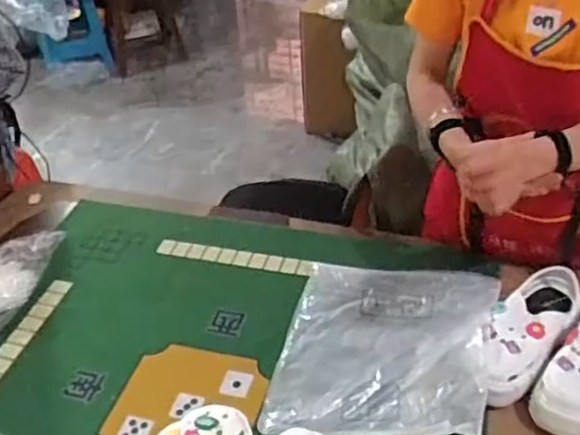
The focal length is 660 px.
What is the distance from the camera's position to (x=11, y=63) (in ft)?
4.744

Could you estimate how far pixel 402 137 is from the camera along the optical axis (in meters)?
1.220

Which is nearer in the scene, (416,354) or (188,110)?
(416,354)

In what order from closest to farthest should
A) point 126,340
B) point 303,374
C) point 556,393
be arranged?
point 556,393, point 303,374, point 126,340

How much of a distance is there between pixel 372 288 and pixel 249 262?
232 mm

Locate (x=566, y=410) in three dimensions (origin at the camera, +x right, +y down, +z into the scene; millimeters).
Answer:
(361, 253, 840)

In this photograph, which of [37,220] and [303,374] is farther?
[37,220]

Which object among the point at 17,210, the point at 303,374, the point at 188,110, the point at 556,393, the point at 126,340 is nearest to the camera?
the point at 556,393

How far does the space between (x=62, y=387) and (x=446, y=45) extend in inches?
29.29

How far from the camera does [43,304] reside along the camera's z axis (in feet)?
3.611

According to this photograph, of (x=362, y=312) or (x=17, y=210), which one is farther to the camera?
(x=17, y=210)

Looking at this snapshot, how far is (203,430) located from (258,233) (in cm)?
46.8

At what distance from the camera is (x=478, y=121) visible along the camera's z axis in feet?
3.214

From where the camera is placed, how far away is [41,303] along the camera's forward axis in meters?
1.103

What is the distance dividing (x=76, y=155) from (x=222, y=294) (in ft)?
4.988

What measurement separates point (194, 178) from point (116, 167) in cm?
30.7

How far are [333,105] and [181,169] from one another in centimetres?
56.6

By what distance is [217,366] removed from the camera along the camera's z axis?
981 mm

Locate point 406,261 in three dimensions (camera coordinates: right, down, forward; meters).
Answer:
(0.209, 0.080, 1.171)

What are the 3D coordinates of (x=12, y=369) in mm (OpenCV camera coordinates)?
(-422, 231, 990)

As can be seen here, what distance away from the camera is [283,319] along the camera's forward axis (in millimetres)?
1021

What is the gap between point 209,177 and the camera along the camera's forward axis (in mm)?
2253

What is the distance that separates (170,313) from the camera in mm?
1084
